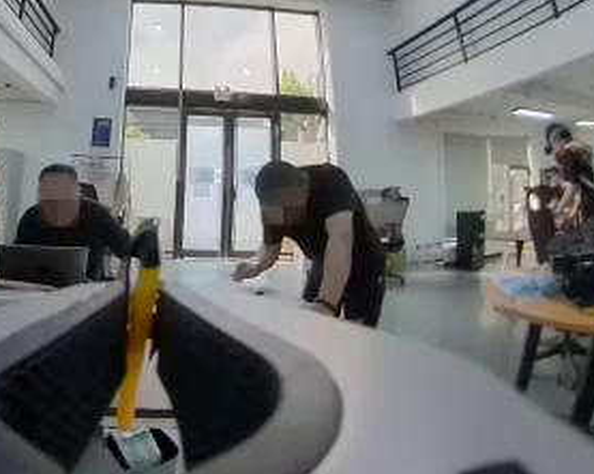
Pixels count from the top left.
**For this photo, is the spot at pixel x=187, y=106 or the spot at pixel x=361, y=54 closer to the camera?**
The spot at pixel x=187, y=106.

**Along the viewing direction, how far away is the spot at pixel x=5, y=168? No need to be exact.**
Around 3.1 m.

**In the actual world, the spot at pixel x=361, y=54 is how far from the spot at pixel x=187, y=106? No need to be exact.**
Around 3.2 m.

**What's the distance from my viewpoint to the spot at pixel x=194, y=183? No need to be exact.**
Around 4.7 m.

